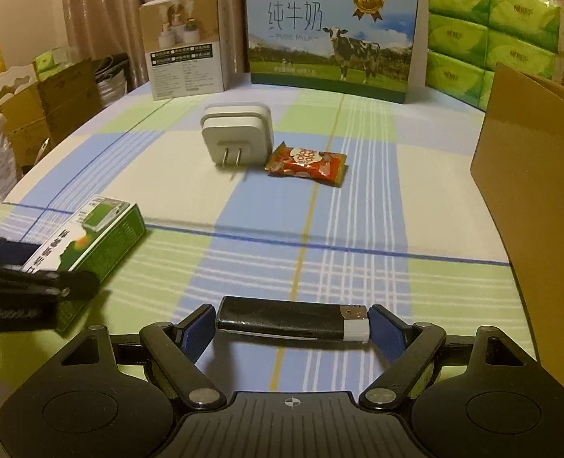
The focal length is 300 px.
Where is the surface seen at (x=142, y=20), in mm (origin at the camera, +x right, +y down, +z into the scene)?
(-229, -340, 365)

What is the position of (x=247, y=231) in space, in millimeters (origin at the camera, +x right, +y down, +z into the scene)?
(-26, 1, 224)

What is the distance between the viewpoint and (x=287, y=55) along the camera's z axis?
17.21 inches

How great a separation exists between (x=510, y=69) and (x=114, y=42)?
1751 millimetres

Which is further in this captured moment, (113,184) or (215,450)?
(113,184)

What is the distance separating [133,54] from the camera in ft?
3.90

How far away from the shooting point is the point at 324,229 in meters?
0.22

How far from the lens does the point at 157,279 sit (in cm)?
19.3

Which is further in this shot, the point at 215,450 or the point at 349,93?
the point at 349,93

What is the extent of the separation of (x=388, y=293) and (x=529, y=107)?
0.580ft

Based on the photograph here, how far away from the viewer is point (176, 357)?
7.4 cm

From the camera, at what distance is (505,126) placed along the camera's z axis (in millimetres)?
194

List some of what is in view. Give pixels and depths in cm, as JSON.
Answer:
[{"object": "white plug adapter", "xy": [237, 136], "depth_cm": 25.4}, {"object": "milk carton case", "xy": [331, 40], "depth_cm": 39.4}, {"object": "small product box", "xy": [186, 46], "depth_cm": 40.6}, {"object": "red snack packet", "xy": [307, 163], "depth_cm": 26.1}, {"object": "cardboard box", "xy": [550, 208], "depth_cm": 13.5}, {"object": "black lighter", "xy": [293, 318], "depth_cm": 14.2}]

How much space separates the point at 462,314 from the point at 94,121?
576 millimetres

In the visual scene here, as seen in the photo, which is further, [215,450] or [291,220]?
[291,220]

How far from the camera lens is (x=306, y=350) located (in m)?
0.15

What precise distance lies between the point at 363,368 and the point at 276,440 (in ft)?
0.37

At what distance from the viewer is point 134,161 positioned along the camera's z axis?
1.031ft
